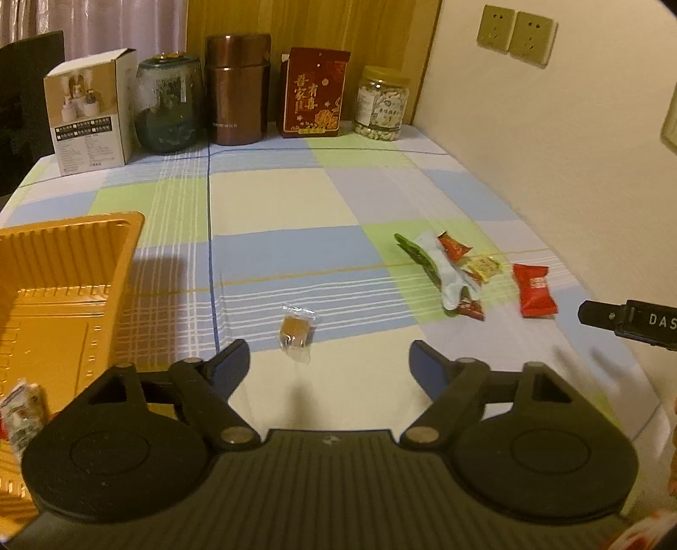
<question>Tell me if the orange plastic tray at (64, 279) is farther away than the red gift box at (315, 93). Format: JSON</question>
<answer>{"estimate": false}</answer>
<question>Tell me if the point at (532, 137) is farther away than the white box at (91, 114). Format: JSON</question>
<answer>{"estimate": true}</answer>
<question>Tell me if the point at (268, 361) is farther away than the brown canister at (238, 91). Format: JSON</question>
<answer>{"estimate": false}</answer>
<question>Tell me if the point at (281, 380) is farther away than the point at (455, 96). Format: JSON</question>
<answer>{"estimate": false}</answer>
